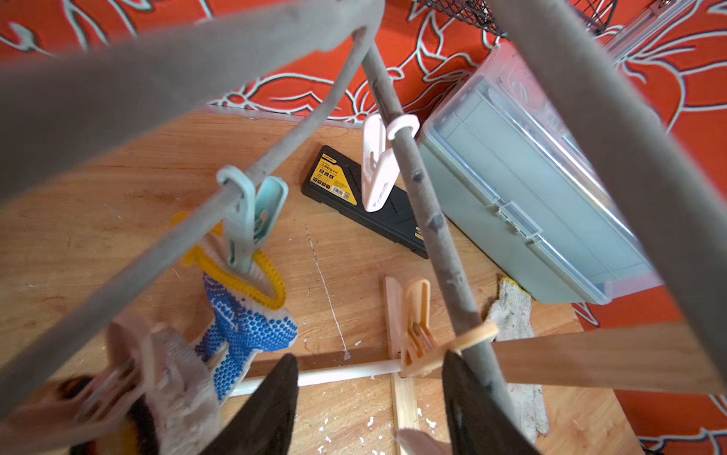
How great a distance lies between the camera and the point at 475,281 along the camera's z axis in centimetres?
47.6

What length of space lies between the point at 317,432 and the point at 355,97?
0.477 meters

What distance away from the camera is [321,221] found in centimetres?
39.1

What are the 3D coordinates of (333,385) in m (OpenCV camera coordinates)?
(-0.042, 0.189, 0.310)

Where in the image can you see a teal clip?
[251, 220]

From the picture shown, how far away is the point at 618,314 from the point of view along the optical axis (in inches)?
21.79

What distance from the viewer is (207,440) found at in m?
0.144

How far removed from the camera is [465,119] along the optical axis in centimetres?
37.5

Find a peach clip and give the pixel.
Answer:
(416, 327)

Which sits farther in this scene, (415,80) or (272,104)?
(415,80)

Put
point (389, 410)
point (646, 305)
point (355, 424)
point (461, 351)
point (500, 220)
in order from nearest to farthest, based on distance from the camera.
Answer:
1. point (461, 351)
2. point (355, 424)
3. point (389, 410)
4. point (500, 220)
5. point (646, 305)

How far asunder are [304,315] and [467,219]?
31.6 centimetres

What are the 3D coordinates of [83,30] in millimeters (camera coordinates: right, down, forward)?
(-324, -202, 290)

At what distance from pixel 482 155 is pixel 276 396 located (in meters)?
0.400

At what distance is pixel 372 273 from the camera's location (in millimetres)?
394

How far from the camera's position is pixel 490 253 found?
0.490 m

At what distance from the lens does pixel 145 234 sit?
11.41 inches

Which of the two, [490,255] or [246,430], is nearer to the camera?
[246,430]

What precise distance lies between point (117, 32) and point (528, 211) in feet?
1.944
